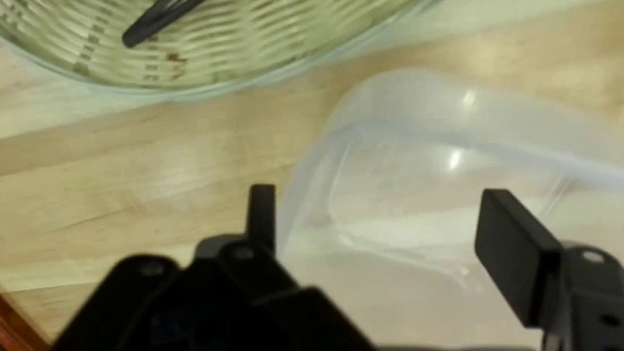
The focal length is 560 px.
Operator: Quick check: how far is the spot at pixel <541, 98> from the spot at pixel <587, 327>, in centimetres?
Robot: Roughly 20.2 cm.
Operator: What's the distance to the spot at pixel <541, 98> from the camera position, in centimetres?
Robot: It's roughly 27.5 cm from the lens.
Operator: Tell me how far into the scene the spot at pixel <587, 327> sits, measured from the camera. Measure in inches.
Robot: About 3.7 in.
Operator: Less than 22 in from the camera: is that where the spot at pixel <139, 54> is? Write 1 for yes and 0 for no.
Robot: 1
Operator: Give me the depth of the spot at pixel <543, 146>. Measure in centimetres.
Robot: The spot at pixel <543, 146> sits about 28.9 cm away.
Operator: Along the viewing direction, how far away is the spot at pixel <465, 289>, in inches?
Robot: 14.5 in.
